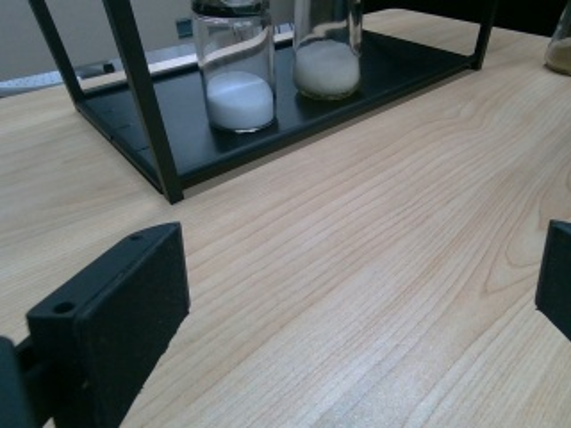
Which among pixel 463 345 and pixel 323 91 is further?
pixel 323 91

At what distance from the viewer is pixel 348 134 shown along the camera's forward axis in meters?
0.33

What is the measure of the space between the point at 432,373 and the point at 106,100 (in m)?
0.36

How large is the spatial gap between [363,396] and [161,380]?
0.269ft

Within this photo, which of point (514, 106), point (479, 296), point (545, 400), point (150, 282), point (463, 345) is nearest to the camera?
point (150, 282)

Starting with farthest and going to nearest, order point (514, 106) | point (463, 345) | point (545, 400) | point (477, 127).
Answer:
1. point (514, 106)
2. point (477, 127)
3. point (463, 345)
4. point (545, 400)

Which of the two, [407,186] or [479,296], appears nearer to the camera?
[479,296]

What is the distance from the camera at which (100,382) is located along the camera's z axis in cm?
6.6

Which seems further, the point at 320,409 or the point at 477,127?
the point at 477,127

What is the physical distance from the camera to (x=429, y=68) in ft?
1.37

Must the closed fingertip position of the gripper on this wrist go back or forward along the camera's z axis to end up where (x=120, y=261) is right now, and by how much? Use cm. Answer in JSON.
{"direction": "back", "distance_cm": 3.2}

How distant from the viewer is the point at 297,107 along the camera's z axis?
13.68 inches

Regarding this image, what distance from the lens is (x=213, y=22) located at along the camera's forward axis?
260 millimetres

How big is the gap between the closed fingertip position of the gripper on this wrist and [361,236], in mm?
116

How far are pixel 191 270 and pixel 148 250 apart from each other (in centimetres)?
13.1

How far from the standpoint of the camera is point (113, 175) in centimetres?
29.1

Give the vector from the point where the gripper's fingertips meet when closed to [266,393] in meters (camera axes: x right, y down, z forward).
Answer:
(-0.027, 0.064, 0.043)

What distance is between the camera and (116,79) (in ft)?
1.51

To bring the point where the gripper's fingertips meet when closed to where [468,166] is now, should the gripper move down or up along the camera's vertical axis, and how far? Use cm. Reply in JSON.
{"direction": "up", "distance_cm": 4.3}

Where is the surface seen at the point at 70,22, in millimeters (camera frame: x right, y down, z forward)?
(-726, -653, 1383)

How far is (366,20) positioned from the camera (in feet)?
2.19

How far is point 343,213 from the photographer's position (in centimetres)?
24.3

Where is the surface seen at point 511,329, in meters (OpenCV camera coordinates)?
(0.104, 0.053, 0.169)

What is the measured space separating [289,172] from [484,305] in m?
0.16

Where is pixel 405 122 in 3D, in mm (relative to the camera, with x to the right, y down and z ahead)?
(110, -83, 343)

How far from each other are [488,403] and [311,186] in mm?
167

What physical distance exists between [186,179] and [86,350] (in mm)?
212
